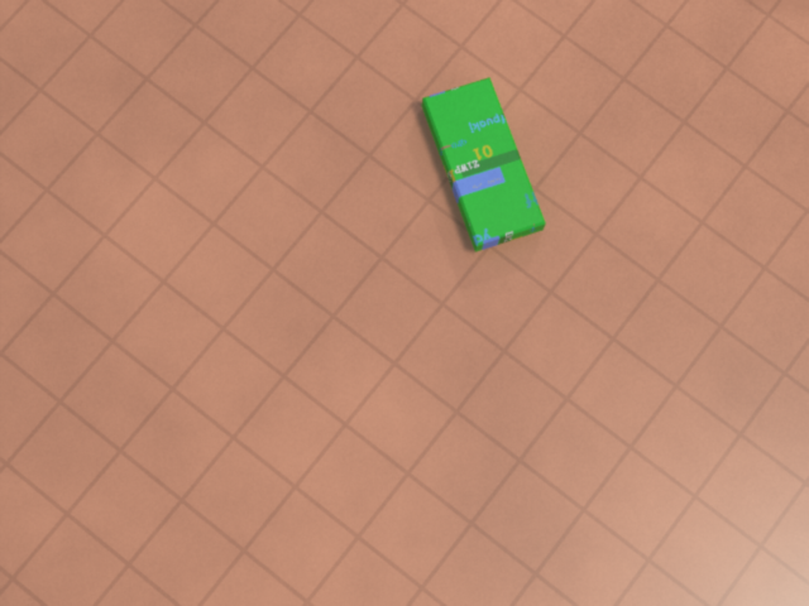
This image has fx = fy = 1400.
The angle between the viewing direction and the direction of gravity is 14°.
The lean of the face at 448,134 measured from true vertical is 90°.
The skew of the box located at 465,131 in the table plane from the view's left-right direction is 71°.
